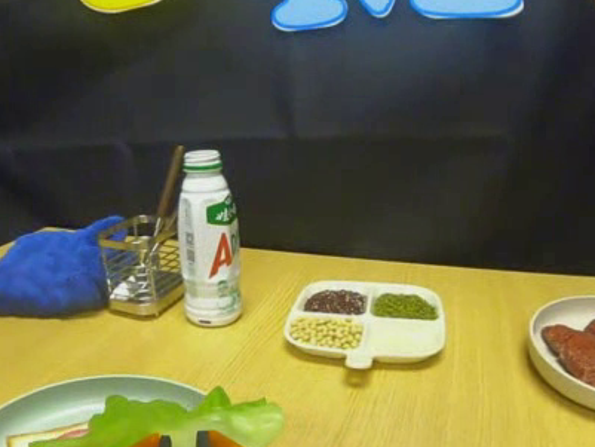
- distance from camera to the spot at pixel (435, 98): 59.4 cm
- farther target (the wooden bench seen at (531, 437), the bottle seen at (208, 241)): the bottle
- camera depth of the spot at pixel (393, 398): 36.4 cm
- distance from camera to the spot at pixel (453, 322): 48.6 cm
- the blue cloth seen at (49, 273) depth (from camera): 50.3 cm
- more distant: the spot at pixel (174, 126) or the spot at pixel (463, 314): the spot at pixel (174, 126)
